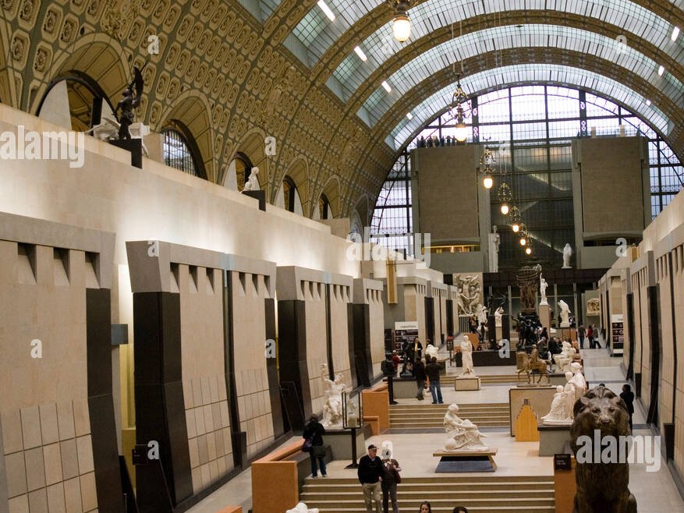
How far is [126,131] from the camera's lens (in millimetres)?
16944

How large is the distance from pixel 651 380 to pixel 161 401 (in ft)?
40.7

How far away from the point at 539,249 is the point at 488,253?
5.08 meters

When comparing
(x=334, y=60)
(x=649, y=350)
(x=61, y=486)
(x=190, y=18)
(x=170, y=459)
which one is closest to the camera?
(x=61, y=486)

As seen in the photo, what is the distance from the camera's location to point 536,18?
2011 inches

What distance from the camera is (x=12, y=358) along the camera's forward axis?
35.8 ft

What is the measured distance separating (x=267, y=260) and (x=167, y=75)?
11.9 m

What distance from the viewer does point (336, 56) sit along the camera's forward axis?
4334 centimetres

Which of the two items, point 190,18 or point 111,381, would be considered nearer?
point 111,381

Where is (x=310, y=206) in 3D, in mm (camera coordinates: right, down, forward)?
(-1902, -3014, 50069)

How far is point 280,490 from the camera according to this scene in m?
15.1

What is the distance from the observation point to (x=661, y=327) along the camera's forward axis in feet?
62.4

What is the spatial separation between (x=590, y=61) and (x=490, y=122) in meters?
12.4

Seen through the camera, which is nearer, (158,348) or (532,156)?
(158,348)

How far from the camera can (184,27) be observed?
99.5 feet

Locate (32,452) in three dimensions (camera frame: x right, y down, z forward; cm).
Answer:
(-410, 260, 1111)

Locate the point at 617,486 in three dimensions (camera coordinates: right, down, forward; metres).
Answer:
(2.72, 2.27, 7.94)

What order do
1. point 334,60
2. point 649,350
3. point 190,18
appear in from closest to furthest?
1. point 649,350
2. point 190,18
3. point 334,60

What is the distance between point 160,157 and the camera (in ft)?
65.7

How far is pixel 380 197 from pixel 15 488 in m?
58.9

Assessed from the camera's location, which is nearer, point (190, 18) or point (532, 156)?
point (190, 18)

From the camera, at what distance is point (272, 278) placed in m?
22.2

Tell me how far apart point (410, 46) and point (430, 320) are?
17.2 meters
